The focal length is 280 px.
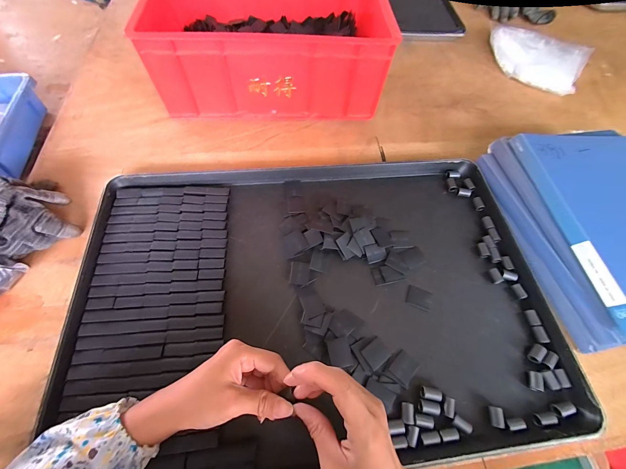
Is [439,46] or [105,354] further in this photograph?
[439,46]

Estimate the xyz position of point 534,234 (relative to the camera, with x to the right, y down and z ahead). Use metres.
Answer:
(0.323, 0.000, 0.401)

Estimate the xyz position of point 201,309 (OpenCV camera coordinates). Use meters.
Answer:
(-0.136, 0.092, 0.337)

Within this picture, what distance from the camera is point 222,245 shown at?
0.39m

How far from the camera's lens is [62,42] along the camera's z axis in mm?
632

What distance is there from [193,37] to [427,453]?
598 mm

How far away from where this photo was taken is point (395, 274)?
0.39 m

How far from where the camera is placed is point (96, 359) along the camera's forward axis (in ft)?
1.01

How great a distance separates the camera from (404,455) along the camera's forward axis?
0.943 ft

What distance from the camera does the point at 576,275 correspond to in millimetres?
356

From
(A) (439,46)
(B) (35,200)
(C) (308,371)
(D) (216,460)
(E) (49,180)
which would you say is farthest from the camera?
(A) (439,46)

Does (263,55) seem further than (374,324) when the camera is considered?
Yes

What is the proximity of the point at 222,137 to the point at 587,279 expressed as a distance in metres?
0.58

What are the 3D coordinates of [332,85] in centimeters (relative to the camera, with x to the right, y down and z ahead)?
(3.3, -25.4, 47.1)

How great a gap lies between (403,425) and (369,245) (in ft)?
0.71

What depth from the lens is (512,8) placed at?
723 millimetres

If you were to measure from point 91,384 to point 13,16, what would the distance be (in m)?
0.94

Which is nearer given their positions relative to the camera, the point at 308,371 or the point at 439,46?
the point at 308,371

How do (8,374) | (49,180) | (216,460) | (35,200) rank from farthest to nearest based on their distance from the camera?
(49,180)
(35,200)
(8,374)
(216,460)

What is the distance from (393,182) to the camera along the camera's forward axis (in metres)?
0.48

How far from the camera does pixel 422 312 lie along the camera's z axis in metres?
0.36

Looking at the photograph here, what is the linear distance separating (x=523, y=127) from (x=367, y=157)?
331mm

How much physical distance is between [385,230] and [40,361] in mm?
462
